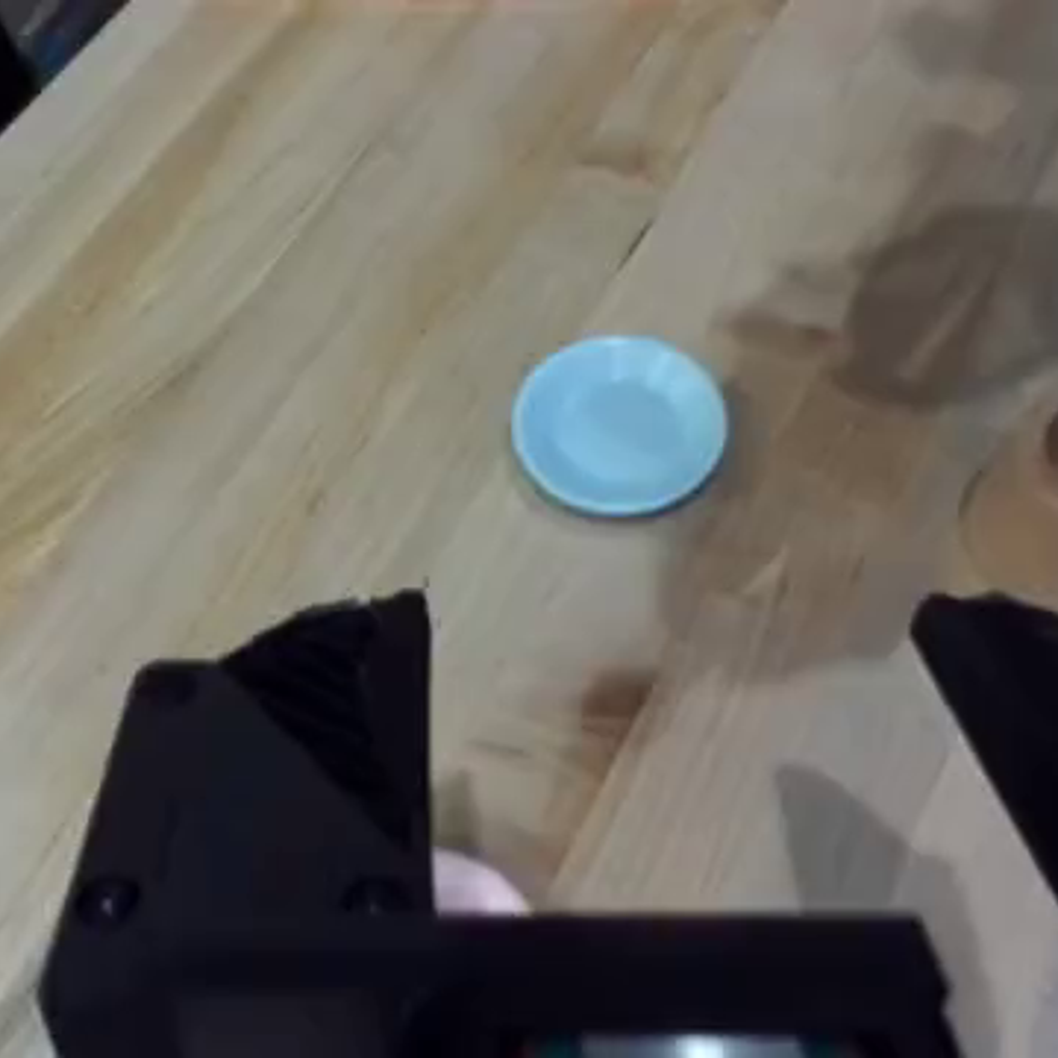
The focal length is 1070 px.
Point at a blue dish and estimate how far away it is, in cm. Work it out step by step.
Pixel: (621, 421)
Edges: (512, 427), (727, 427)
Span in pixels = 727 - 512 = 215 px
Real span ≈ 7.9 cm
Depth = focal length * real span / span in pixels = 1070 * 7.9 / 215 = 39.3 cm
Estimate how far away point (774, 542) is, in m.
0.384
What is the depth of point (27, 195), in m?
0.515
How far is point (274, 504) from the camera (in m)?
0.418
